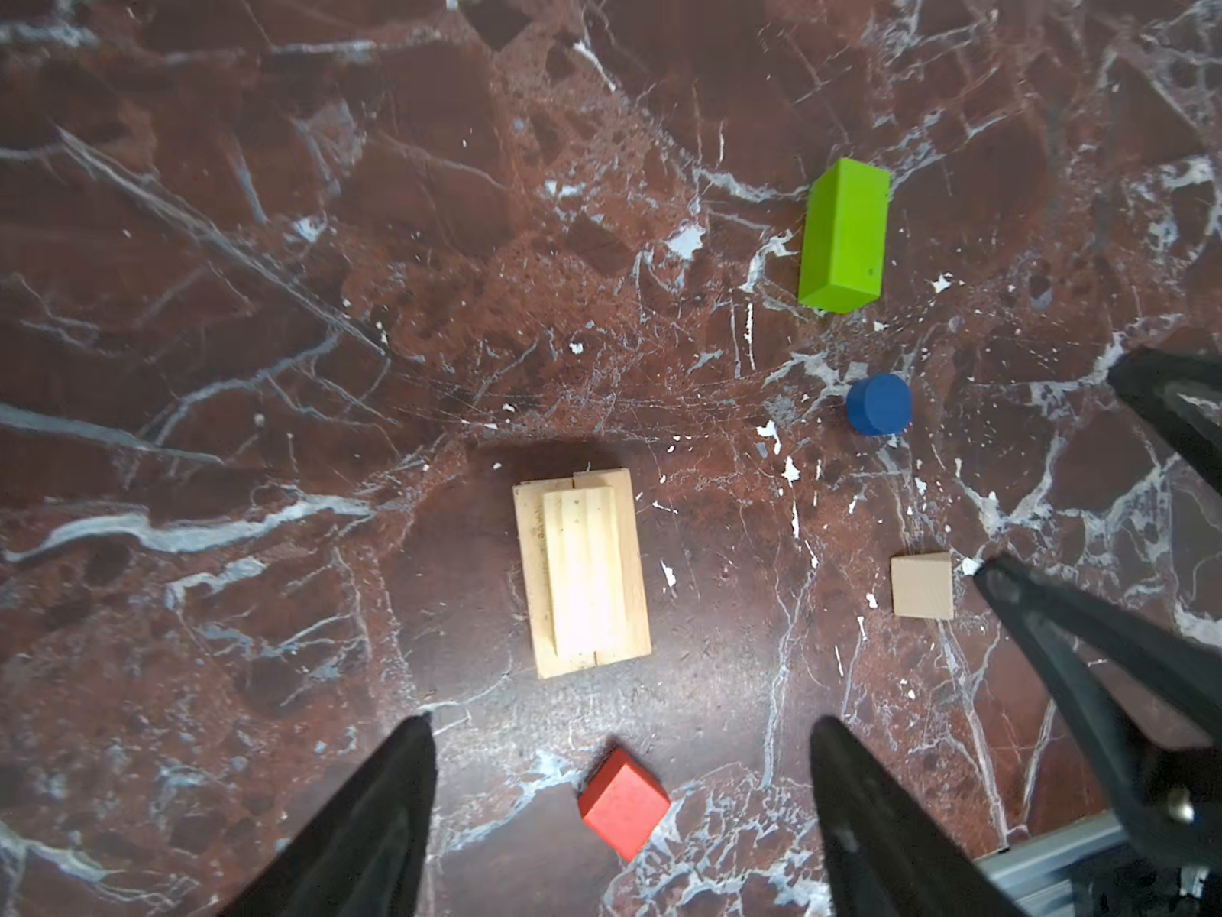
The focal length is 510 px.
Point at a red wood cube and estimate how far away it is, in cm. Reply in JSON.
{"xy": [623, 800], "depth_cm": 23.3}
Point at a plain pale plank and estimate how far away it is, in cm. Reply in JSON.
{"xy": [593, 479], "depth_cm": 22.0}
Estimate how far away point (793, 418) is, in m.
0.276
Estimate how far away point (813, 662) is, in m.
0.274
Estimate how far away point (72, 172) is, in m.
0.204
